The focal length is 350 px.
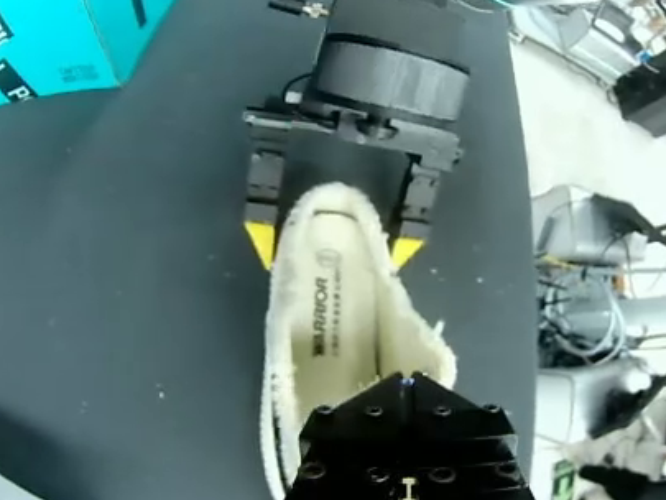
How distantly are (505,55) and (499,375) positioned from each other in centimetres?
38.6

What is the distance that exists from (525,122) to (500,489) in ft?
5.114

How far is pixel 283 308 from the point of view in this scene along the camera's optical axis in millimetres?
188

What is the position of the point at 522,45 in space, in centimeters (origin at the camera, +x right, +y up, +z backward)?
(92.1, 108.7, -138.0)

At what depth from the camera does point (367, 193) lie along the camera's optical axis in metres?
0.278

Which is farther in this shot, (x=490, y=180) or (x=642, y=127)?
(x=642, y=127)

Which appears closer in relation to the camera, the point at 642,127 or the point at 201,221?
the point at 201,221

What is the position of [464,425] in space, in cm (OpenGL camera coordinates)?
(3.1, -4.4, -7.4)

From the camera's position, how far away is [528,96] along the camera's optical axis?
1.308 meters

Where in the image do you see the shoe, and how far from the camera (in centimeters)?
(339, 318), 23.1 centimeters

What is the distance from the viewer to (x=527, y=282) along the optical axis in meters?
0.293

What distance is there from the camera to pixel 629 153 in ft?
4.766

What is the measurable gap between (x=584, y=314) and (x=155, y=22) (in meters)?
1.165

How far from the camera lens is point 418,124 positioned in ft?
0.624

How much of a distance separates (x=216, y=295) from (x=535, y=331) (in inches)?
11.14

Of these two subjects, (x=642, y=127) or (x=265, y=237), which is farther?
(x=642, y=127)

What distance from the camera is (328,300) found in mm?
232

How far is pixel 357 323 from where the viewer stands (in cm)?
23.2
